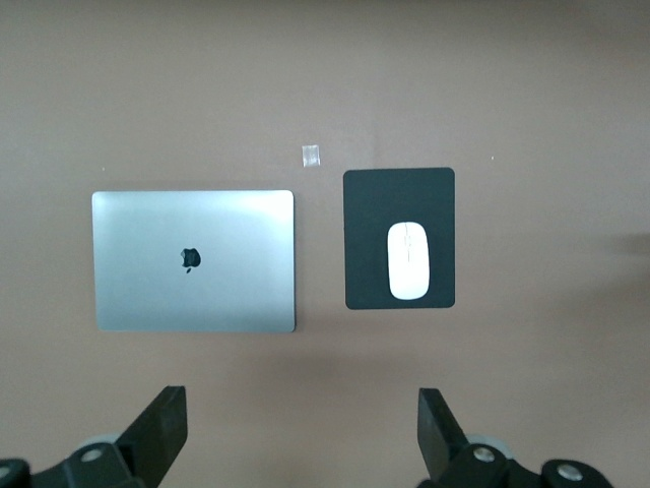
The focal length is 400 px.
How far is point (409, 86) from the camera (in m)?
0.56
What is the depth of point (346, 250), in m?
0.58
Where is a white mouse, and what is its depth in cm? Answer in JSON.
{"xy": [407, 236], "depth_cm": 57.2}
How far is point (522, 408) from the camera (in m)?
0.59
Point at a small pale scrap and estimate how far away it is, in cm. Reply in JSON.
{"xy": [310, 151], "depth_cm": 57.2}
